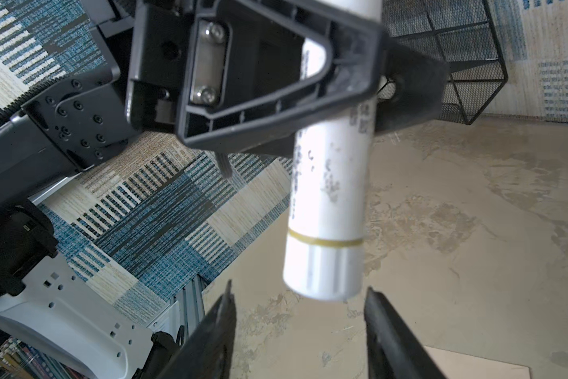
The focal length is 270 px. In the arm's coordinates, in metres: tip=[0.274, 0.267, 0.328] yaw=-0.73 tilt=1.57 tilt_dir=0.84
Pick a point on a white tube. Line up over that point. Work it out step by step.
White tube: at (331, 168)
Going straight down, the gripper lands: below the picture
Gap right in the picture ≈ 0.034 m
Gap up in the picture ≈ 0.006 m
Picture right, in the arm's axes = (cos(yaw), sin(yaw)) = (cos(-0.73), sin(-0.73)) = (0.745, -0.667)
Picture up, in the arm's axes = (-sin(yaw), cos(yaw)) = (0.667, 0.745)
Move = gap right × picture right + gap up × picture up = 0.034 × (0.745, -0.667) + 0.006 × (0.667, 0.745) = (0.029, -0.018) m
New position = tip + move = (0.274, 0.267) + (0.029, -0.018) = (0.303, 0.249) m
Distance to move = √(0.029² + (-0.018)²) = 0.034 m
Lined up already (within 0.02 m)? 0.034 ≥ 0.02, so no
